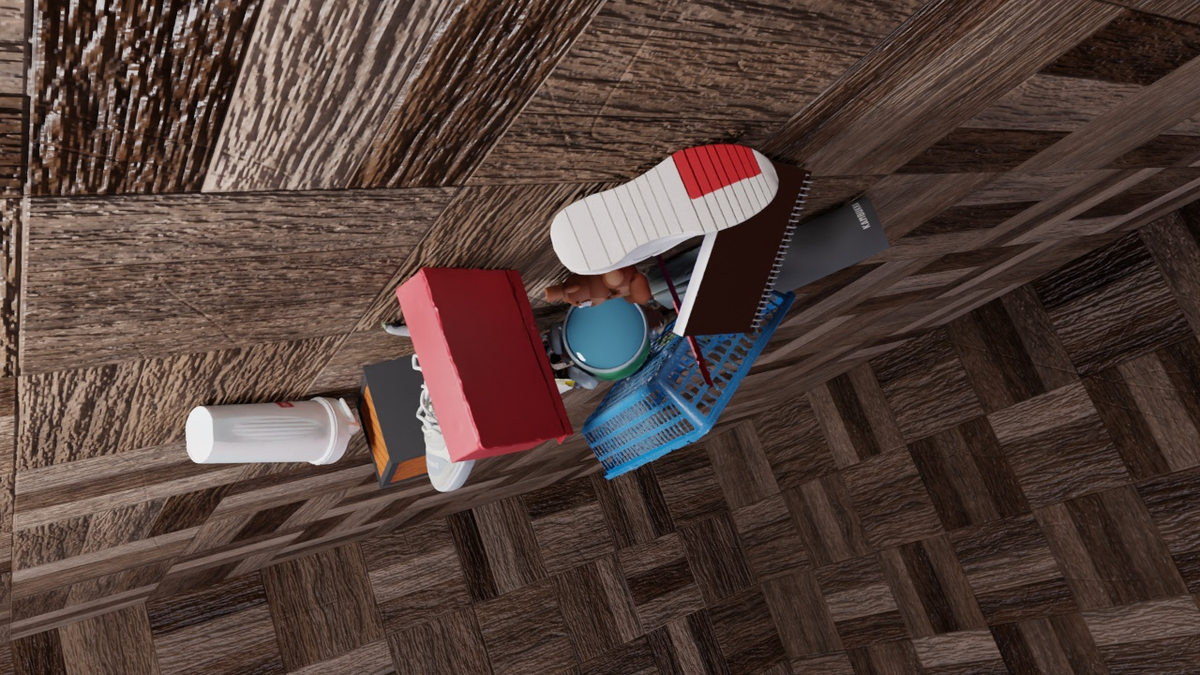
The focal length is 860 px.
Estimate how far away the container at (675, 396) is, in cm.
124.3
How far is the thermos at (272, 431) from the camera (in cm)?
115.8
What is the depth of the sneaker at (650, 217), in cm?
91.4
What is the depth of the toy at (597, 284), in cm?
110.0
